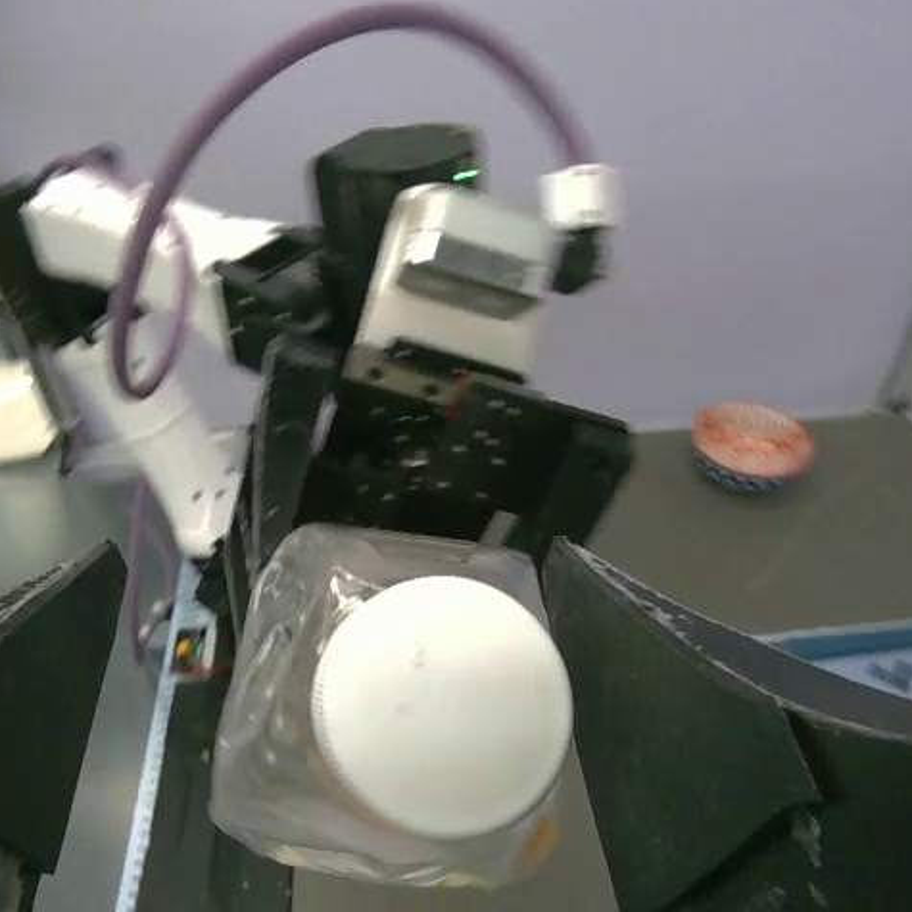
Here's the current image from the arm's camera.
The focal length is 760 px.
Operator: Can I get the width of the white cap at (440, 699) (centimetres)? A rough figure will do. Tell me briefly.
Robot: To fit around the white cap at (440, 699), the fingers should spread 4cm.
